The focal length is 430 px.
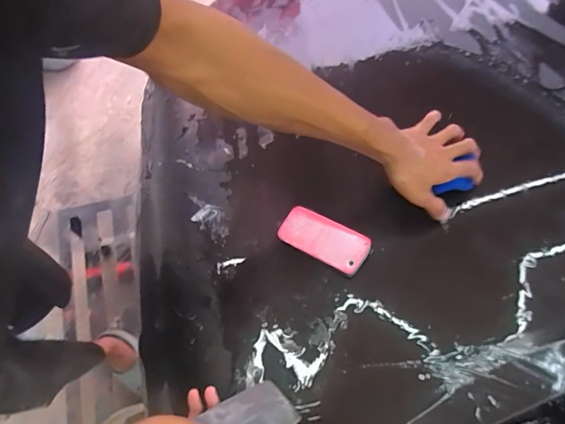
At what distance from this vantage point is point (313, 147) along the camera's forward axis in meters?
0.68

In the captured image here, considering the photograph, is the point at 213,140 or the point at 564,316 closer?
the point at 564,316

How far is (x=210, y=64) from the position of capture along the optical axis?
363 millimetres

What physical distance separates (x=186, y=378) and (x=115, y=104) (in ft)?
6.38

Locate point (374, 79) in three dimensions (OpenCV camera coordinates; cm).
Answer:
(17.3, -25.1, 80.9)

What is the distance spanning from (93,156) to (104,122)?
0.19 metres

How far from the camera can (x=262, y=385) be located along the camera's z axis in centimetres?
49.4

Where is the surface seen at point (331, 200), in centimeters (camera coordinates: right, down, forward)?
(7.5, -1.8, 65.8)

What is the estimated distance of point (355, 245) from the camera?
566mm

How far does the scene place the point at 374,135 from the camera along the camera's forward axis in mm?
478

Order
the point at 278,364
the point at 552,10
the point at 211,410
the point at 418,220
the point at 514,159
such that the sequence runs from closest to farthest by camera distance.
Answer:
the point at 211,410
the point at 278,364
the point at 418,220
the point at 514,159
the point at 552,10

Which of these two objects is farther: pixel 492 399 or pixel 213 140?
pixel 213 140

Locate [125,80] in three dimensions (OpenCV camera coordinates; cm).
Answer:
(-80.2, -66.8, 218.6)

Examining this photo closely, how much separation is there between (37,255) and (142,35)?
600mm

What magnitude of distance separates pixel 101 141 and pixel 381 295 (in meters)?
1.86

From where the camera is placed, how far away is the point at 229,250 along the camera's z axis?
0.61m

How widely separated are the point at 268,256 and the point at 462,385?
28.6 cm

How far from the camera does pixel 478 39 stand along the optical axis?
0.73 metres

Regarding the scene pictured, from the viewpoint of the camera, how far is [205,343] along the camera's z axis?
1.819ft

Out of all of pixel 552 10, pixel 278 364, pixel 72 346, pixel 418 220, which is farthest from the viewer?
pixel 72 346

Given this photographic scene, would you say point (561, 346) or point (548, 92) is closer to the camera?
point (561, 346)

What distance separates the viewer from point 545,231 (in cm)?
52.5

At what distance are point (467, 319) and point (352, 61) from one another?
20.27 inches
